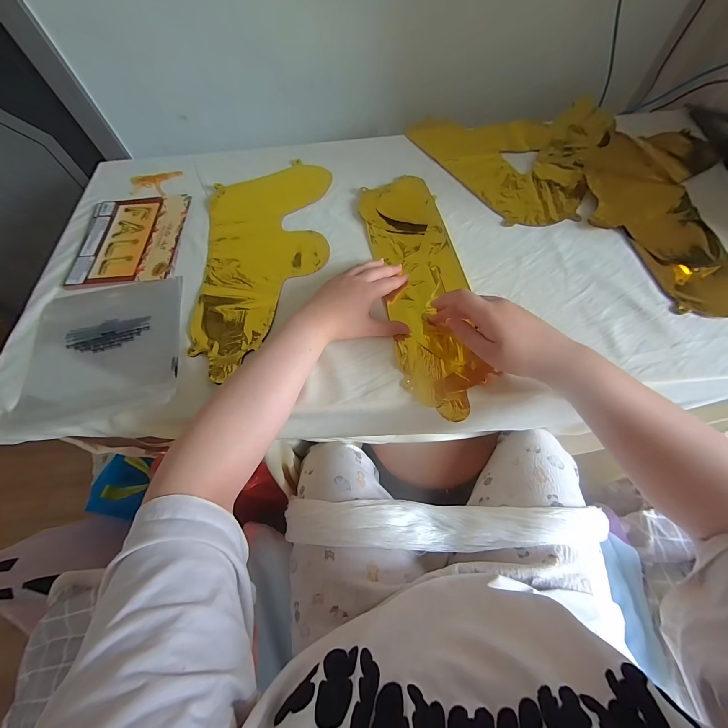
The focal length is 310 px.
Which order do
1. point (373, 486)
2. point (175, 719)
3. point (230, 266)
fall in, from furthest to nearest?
point (373, 486)
point (230, 266)
point (175, 719)

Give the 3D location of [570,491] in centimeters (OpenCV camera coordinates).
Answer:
(35.3, 21.7, 52.9)

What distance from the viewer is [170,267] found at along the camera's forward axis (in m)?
0.492

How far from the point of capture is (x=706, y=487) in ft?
0.899

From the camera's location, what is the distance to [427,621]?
0.341 m

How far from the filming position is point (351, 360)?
1.346 ft

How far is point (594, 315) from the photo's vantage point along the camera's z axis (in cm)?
41.8

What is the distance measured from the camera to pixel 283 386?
352mm

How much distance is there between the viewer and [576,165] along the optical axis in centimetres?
55.2

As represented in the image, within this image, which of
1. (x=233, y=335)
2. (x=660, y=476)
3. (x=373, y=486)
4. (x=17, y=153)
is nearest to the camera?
(x=660, y=476)

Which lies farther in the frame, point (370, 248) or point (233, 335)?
point (370, 248)

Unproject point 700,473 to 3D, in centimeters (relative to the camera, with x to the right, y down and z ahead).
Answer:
(29.7, 9.7, 27.4)

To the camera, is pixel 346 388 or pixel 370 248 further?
pixel 370 248

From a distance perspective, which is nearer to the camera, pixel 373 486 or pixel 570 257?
pixel 570 257

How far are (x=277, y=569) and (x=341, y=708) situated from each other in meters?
0.393

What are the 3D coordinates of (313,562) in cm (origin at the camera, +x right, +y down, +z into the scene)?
(-7.8, 30.6, 47.7)

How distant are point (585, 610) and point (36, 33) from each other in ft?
4.545

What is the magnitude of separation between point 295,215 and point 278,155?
0.175 metres

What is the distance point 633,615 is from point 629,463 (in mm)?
389

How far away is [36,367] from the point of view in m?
0.429

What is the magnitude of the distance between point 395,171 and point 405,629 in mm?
676

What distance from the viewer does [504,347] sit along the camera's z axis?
1.043ft

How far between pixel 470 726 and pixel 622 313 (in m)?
0.470
